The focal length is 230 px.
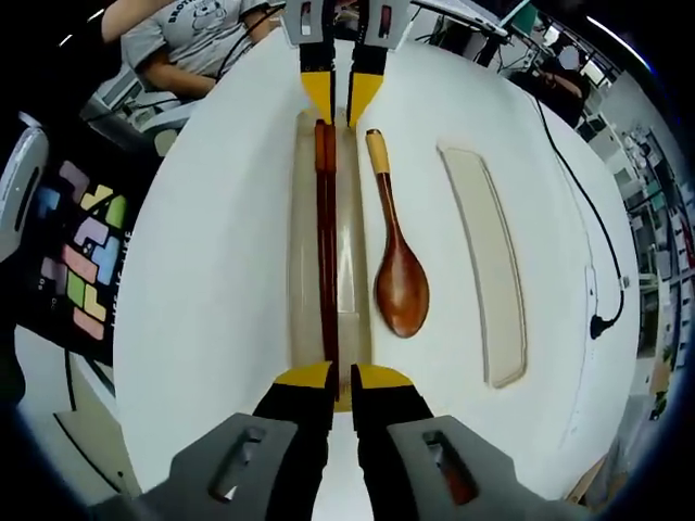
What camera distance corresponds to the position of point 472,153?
205 mm

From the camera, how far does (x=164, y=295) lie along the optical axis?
0.143 metres

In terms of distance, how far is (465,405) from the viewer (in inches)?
5.58

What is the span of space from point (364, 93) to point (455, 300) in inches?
6.60

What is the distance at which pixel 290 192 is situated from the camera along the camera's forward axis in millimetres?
173

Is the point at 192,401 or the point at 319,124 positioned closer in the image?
the point at 192,401

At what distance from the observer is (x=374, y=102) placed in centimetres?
21.1

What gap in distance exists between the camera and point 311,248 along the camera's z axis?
0.162m

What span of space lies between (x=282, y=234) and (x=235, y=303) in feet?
0.202

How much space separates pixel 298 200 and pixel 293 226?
0.022 m

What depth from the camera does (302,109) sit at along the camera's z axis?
200 mm

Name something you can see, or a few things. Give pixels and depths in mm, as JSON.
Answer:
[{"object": "long translucent case tray", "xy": [299, 270], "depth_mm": 157}, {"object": "brown wooden spoon", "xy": [396, 278], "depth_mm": 157}]

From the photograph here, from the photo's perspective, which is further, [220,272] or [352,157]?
[352,157]

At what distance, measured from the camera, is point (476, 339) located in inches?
6.17

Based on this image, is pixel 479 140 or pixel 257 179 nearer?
pixel 257 179

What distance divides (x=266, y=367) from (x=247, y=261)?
0.078 meters

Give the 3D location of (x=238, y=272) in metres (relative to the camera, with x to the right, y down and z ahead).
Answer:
(-0.078, 0.010, 0.154)

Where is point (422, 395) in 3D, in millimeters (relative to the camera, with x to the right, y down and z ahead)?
(59, 103, 143)
